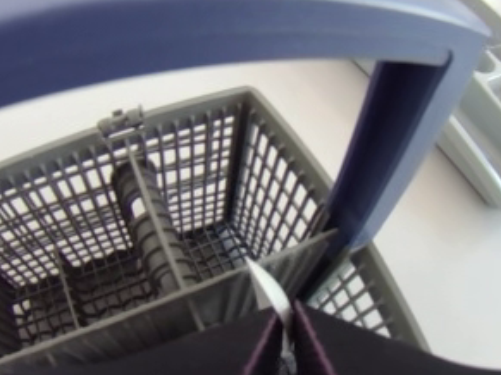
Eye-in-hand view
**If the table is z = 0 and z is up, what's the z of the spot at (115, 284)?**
0.029 m

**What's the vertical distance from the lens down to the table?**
0.230 m

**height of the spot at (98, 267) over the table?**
0.030 m

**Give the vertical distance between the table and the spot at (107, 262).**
0.031 m

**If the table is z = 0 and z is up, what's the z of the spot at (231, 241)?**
0.031 m

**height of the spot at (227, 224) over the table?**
0.036 m

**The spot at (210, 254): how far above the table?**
0.031 m

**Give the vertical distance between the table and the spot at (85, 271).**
0.030 m

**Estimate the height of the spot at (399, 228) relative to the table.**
0.000 m

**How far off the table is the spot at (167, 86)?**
0.000 m

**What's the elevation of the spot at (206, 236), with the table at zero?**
0.032 m

